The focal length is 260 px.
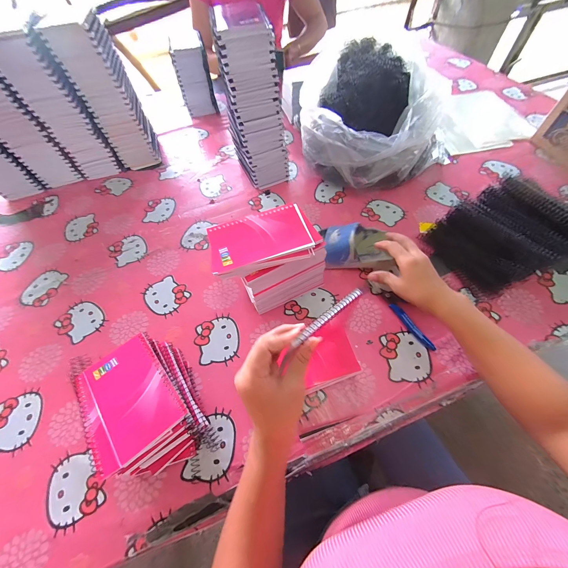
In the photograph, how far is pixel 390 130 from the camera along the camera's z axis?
509mm

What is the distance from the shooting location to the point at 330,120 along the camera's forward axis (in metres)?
0.499

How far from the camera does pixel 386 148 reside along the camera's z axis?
1.602 feet

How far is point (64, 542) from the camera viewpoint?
315 millimetres

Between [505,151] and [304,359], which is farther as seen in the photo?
[505,151]

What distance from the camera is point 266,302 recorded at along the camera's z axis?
435mm

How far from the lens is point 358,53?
567 millimetres

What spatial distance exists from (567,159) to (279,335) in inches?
33.25

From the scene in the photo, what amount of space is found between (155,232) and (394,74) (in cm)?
58.9

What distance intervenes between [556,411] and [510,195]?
14.52 inches

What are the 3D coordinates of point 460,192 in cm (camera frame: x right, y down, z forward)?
(39.8, -20.6, 58.0)

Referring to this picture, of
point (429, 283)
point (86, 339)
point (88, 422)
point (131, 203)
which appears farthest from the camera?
point (131, 203)

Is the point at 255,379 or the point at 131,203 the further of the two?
the point at 131,203

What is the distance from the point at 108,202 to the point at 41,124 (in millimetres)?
192

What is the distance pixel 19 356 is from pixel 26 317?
78 mm

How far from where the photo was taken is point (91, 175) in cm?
67.9

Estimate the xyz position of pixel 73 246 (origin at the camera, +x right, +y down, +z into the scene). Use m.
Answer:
(-0.462, -0.083, 0.565)

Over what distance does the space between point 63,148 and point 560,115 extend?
116.4cm

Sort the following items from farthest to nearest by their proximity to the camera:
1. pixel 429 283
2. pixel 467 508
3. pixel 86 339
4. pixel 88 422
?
pixel 86 339 > pixel 429 283 > pixel 88 422 > pixel 467 508

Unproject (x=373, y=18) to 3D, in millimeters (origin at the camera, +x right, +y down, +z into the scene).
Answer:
(534, -1581, 1532)

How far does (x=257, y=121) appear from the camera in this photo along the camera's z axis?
513 millimetres

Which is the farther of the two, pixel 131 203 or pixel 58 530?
pixel 131 203

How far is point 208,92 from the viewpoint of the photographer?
78.1 centimetres
